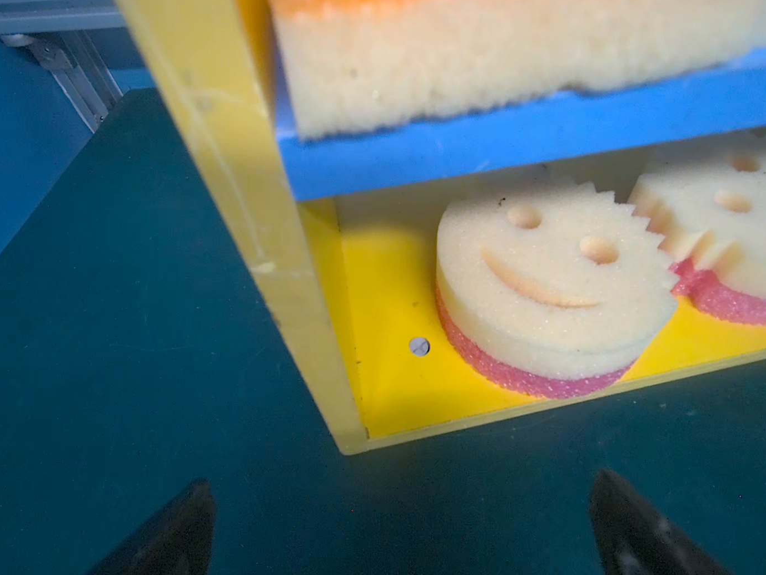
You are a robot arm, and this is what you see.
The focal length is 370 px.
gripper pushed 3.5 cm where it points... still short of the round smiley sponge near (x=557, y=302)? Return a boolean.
true
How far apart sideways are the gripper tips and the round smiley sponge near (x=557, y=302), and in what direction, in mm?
right: 66 mm
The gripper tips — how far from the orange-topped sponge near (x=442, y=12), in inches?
roughly 3.7 in
